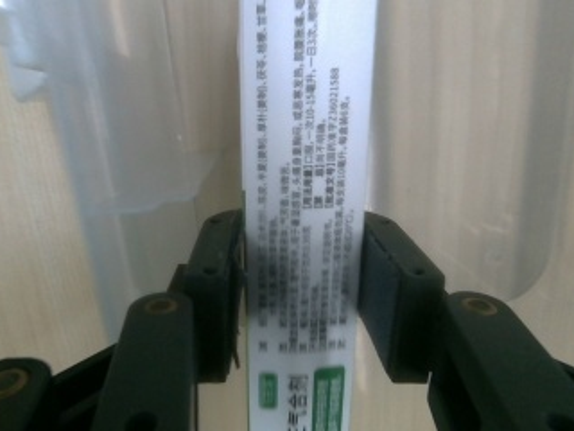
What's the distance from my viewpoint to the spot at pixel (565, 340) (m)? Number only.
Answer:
0.229
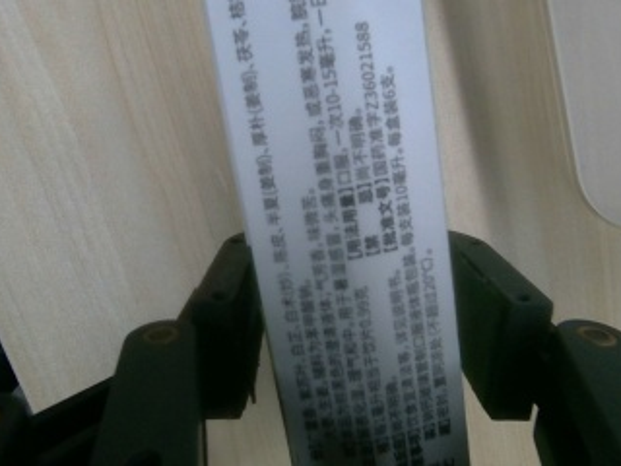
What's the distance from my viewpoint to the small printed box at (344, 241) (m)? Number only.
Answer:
0.057
